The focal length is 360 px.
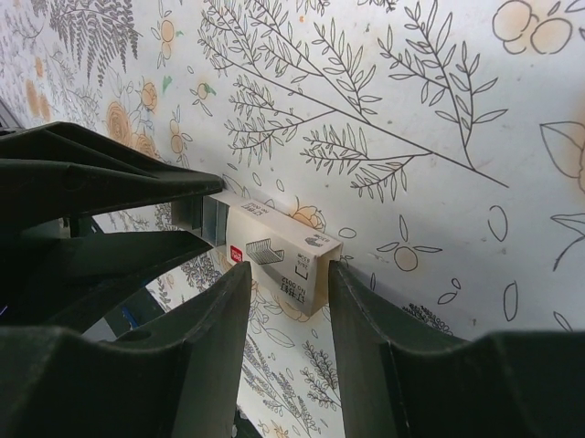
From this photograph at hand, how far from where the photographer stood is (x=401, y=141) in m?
0.120

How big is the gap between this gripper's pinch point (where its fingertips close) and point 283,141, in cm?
5.5

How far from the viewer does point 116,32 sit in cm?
23.2

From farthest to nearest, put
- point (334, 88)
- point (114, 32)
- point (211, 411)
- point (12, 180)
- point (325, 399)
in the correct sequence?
point (114, 32) → point (325, 399) → point (334, 88) → point (12, 180) → point (211, 411)

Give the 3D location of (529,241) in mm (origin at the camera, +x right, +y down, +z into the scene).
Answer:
(67, 5, 101)

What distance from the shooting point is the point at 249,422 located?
234mm

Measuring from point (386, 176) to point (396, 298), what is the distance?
0.047m

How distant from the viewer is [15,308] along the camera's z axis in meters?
0.126

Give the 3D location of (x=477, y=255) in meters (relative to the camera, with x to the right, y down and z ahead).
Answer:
(0.058, 0.010, 0.112)

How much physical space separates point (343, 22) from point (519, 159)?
7.3 centimetres

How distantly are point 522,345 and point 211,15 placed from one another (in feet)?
0.602

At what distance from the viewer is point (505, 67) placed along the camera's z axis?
0.095m

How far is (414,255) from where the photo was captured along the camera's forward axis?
0.415ft

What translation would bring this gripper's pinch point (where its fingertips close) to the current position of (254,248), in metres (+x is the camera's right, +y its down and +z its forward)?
(-0.016, -0.008, 0.012)

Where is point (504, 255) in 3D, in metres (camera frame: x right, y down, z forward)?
(0.063, 0.010, 0.107)

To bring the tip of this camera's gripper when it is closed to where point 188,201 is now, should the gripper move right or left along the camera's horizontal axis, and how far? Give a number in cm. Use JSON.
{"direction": "left", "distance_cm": 5.3}

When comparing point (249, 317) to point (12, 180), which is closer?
point (12, 180)

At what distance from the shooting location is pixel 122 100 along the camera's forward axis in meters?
0.249

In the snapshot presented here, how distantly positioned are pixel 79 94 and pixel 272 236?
0.825 ft

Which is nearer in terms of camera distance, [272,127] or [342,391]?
[342,391]

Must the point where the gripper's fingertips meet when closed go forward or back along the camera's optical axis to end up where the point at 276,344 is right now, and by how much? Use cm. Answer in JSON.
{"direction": "forward", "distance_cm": 4.5}

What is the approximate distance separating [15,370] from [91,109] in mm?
308

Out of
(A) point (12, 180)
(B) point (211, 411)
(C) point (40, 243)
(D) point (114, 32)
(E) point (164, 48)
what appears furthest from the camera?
(D) point (114, 32)

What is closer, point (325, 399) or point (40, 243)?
point (40, 243)

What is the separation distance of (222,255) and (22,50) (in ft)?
1.177

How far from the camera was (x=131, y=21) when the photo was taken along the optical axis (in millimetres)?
216

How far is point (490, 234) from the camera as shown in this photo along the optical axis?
108mm
